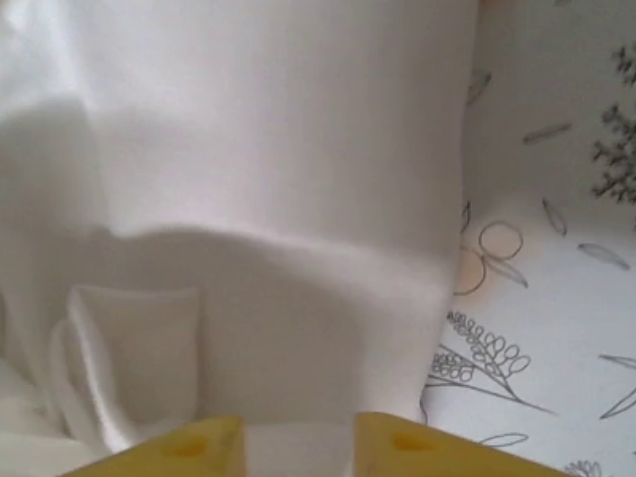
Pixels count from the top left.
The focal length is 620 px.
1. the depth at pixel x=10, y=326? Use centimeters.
approximately 14.6 centimeters
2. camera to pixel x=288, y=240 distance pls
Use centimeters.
approximately 12.6 centimeters
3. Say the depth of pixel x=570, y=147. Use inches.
approximately 4.8 inches
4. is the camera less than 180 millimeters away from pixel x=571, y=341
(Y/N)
Y
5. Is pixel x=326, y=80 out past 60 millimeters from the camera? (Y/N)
Y
